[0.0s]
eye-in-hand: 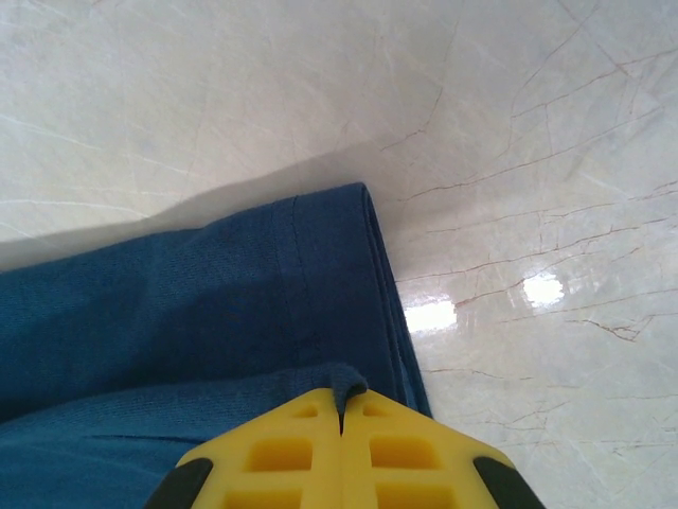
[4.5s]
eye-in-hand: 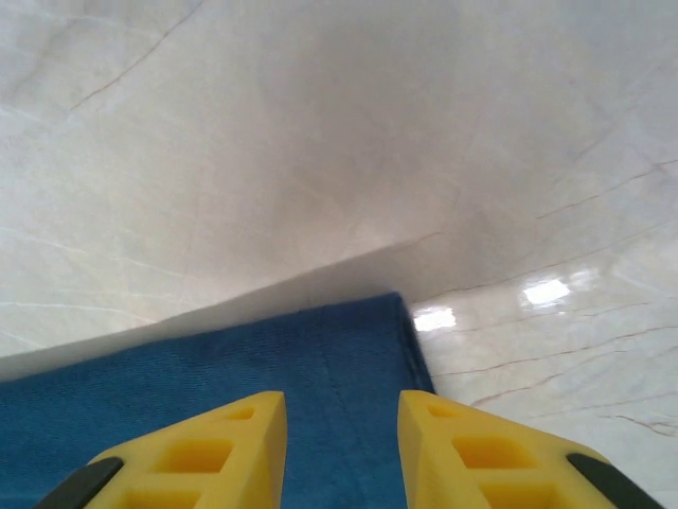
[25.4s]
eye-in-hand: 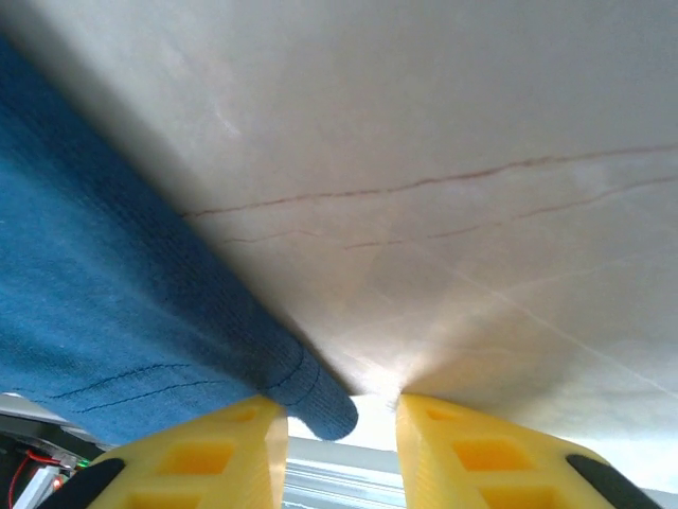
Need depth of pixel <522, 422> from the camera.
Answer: approx. 8.3 cm
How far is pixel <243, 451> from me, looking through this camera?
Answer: approx. 6.5 cm
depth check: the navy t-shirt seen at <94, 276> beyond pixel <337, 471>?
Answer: no
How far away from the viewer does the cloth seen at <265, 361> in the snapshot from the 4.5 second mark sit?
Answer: approx. 11.9 cm
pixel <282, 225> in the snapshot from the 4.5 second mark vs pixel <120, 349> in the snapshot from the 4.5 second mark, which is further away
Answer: pixel <120, 349> in the snapshot from the 4.5 second mark
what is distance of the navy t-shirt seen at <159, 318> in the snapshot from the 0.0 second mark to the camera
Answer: approx. 14.1 cm
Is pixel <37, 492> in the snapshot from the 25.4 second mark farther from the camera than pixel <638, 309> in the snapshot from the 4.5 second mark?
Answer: yes
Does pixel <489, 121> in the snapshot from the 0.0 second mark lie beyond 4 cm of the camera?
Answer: yes
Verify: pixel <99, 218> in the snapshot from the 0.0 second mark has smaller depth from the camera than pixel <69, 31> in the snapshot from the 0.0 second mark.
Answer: no
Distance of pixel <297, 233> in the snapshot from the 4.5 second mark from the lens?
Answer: approx. 10.6 cm
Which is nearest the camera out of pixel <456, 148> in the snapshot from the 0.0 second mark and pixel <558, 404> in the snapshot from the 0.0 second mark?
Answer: pixel <456, 148> in the snapshot from the 0.0 second mark
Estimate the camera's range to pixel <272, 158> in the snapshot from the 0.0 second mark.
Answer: approx. 12.0 cm
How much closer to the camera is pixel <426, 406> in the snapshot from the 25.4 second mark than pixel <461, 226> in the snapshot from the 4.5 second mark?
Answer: 2.0 cm
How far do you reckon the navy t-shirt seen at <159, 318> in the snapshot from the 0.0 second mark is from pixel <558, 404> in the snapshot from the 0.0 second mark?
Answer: approx. 14.0 cm
